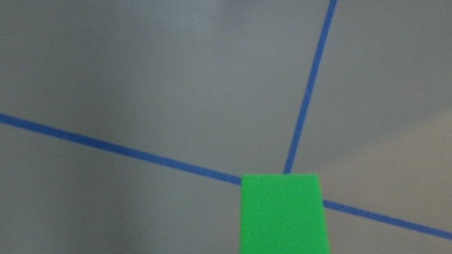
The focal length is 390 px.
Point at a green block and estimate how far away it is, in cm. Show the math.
Pixel: (285, 243)
Opposite edges: (241, 229), (325, 229)
Size in the image = 325 - 241 = 84 px
True size ≈ 3.1 cm
Distance from the camera = focal length × true size / size in the image = 390 × 3.1 / 84 = 14.4 cm
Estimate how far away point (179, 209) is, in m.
0.467
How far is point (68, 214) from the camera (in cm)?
43.8
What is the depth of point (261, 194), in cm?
15.6
